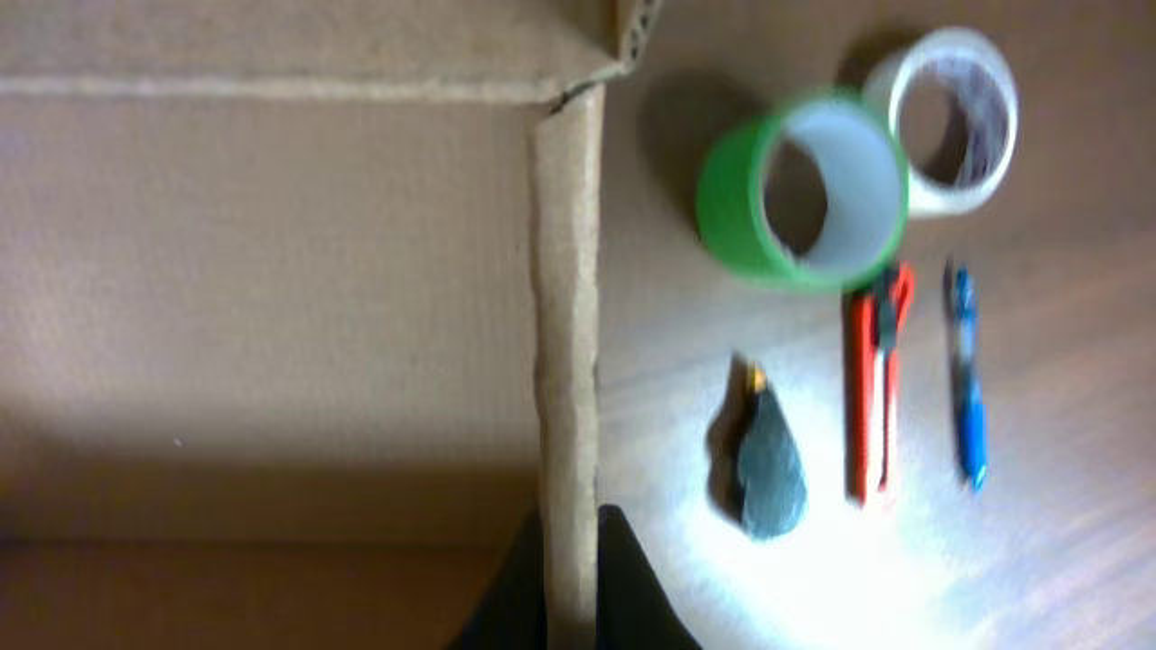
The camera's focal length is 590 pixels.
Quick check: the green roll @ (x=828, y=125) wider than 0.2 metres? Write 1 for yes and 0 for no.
0
